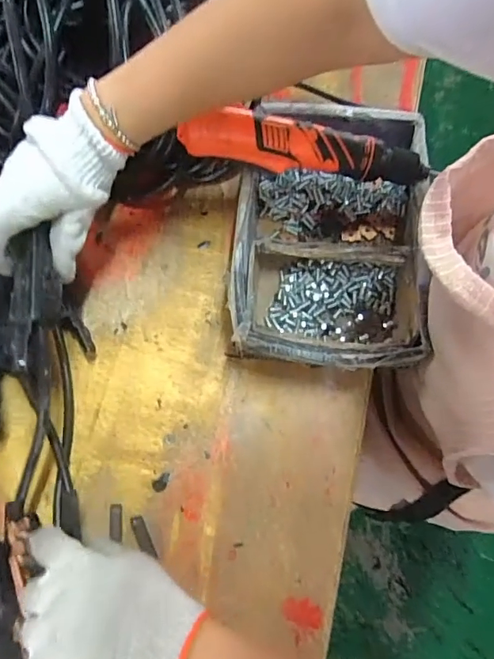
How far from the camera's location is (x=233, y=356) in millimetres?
462

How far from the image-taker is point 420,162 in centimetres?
45.7

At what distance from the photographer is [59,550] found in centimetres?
34.0

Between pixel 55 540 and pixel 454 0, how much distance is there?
43.1cm

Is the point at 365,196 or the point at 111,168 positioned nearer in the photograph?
the point at 111,168

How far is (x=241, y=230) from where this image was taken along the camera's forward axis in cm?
43.3

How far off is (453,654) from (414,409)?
3.008ft

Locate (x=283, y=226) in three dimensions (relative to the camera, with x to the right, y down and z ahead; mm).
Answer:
(39, -108, 501)

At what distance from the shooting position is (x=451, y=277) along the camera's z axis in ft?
0.94

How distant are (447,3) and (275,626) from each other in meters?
0.45

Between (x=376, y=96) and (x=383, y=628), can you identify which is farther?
(x=383, y=628)

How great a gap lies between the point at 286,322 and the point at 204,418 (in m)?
0.12

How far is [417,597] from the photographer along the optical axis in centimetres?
110.3

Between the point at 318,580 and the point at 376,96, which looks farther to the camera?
the point at 376,96

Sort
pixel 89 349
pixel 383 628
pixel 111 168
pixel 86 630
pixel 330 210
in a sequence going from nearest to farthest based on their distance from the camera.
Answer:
pixel 86 630 → pixel 111 168 → pixel 89 349 → pixel 330 210 → pixel 383 628

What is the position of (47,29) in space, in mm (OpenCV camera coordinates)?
(-175, -264, 422)

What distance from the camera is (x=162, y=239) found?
49.9cm

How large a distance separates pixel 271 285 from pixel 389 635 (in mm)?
992

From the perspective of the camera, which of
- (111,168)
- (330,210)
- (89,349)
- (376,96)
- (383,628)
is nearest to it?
(111,168)

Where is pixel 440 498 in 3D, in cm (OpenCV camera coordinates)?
(20.0, 17.4, 48.5)

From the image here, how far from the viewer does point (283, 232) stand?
49.7cm

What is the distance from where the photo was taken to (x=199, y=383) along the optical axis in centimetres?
45.4

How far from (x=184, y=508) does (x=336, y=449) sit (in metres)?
0.15
